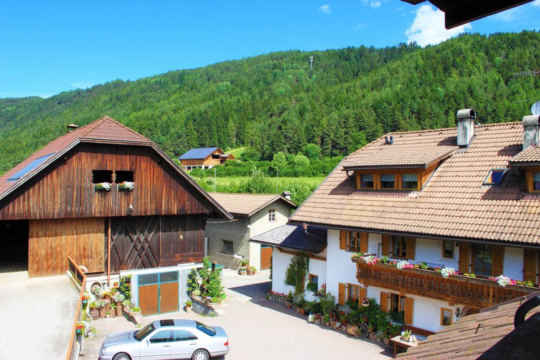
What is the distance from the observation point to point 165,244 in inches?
856

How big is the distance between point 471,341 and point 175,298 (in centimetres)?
2016

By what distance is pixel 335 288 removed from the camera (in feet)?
68.1

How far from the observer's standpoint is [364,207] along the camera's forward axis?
66.6 feet

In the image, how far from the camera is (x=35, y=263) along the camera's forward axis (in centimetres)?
1866

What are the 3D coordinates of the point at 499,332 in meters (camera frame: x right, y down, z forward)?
(2.12, 1.41, 3.95)

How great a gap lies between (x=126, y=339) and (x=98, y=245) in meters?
6.34

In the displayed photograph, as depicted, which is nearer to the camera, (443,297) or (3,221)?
(443,297)

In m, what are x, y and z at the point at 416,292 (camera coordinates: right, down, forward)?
(5.79, 4.43, 16.86)

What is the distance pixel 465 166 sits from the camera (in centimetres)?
1916

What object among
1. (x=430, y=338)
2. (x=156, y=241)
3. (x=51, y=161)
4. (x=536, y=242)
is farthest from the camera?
(x=156, y=241)

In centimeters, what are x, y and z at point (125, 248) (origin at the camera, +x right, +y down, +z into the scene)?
(-706, 334, 2088)

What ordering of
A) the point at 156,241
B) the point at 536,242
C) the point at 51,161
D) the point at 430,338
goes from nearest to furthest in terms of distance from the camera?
the point at 430,338 < the point at 536,242 < the point at 51,161 < the point at 156,241

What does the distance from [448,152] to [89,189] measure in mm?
16640

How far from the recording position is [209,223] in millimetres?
36062

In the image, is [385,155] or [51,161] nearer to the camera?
[51,161]

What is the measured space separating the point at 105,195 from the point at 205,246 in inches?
240

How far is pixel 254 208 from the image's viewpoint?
32.3m

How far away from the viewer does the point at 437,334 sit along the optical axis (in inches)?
222

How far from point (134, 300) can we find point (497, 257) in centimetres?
1624

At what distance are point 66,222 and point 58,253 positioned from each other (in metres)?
1.40

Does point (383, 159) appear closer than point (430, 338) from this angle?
No

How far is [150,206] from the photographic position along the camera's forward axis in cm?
2077
